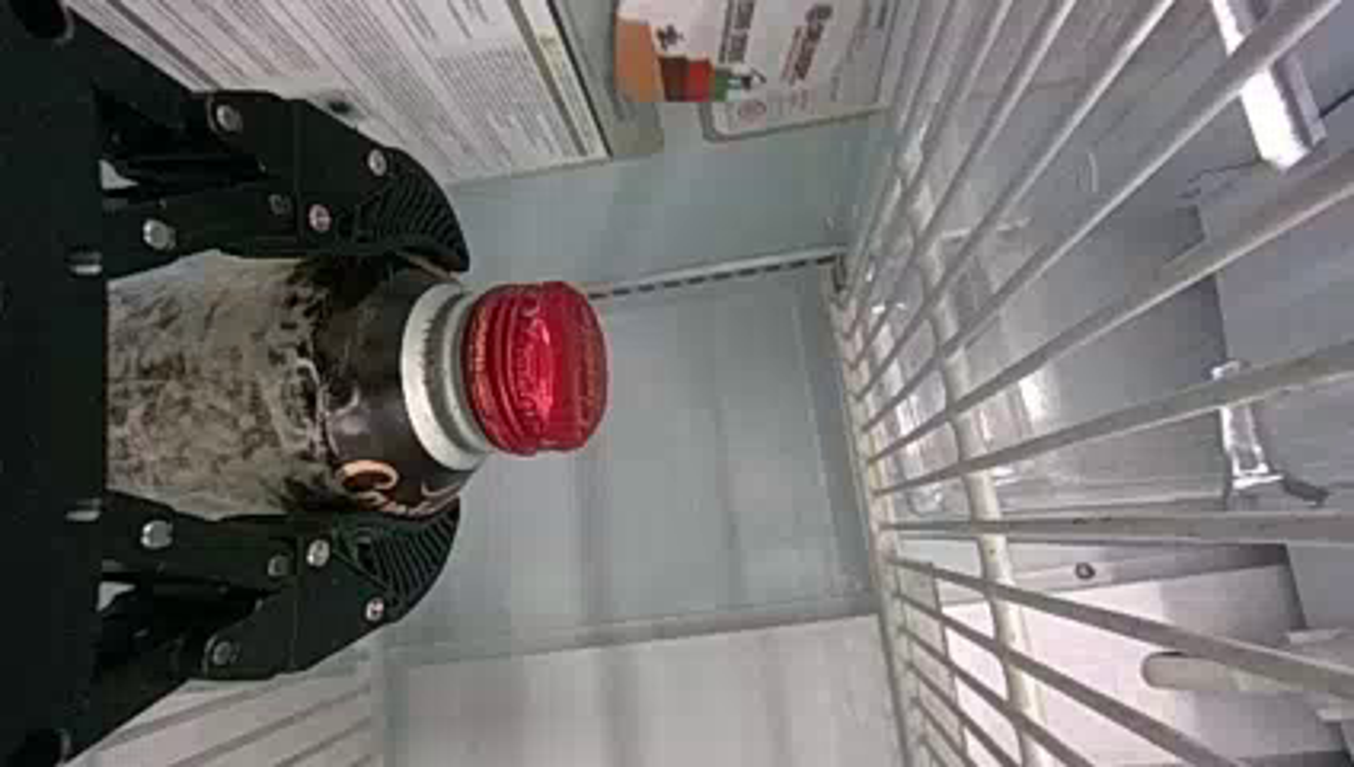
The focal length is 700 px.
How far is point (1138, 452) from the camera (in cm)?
36.5
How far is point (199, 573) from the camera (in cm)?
10.1
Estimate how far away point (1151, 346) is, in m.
0.373
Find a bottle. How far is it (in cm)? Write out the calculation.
Location: (327, 381)
Edge pixels: (357, 263), (357, 509)
Apparent size = 509 − 263 = 246 px
Physical size ≈ 5.0 cm
Depth = focal length × physical size ÷ apparent size = 700 × 5.0 ÷ 246 = 14.2 cm
